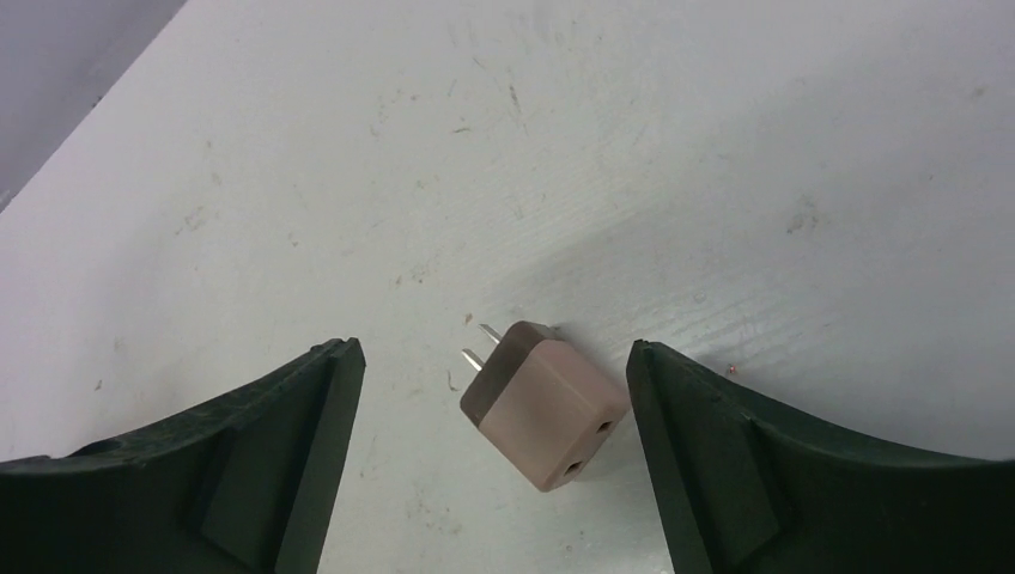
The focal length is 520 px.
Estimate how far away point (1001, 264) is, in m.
0.137
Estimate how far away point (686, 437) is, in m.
0.106
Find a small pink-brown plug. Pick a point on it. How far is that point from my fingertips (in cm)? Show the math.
Where the fingertips would meet: pixel (493, 349), depth: about 14.9 cm
Small pink-brown plug: pixel (544, 405), depth: about 17.0 cm
Ahead = object depth - fingertip depth = 17.0 - 14.9 = 2.1 cm
Right of the fingertips: about 1.6 cm
Down from the fingertips: about 2.1 cm
Distance = sqrt(ahead^2 + right^2 + down^2) = sqrt(2.1^2 + 1.6^2 + 2.1^2) = 3.4 cm
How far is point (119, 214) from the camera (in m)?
0.428
